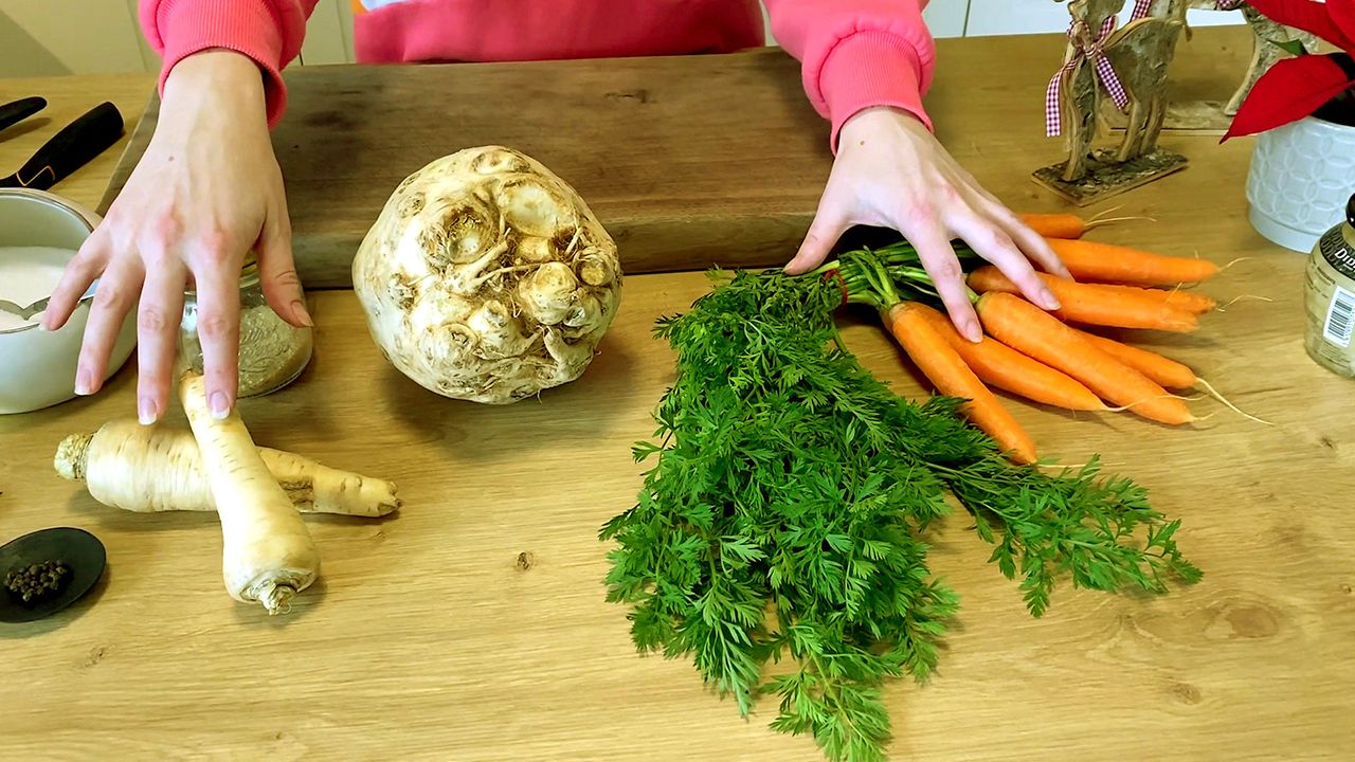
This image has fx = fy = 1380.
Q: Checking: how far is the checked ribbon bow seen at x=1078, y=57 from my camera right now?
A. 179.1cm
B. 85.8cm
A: B
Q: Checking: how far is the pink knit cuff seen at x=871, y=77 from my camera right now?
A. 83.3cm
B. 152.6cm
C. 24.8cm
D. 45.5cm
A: A
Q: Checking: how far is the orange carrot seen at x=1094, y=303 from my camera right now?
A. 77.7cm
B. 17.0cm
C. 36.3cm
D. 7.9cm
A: A
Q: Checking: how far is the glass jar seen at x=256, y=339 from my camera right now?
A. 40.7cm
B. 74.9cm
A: B
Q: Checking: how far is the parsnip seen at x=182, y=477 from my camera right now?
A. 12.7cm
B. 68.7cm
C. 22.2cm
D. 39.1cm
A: B
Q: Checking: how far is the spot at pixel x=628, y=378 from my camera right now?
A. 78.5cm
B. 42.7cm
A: A
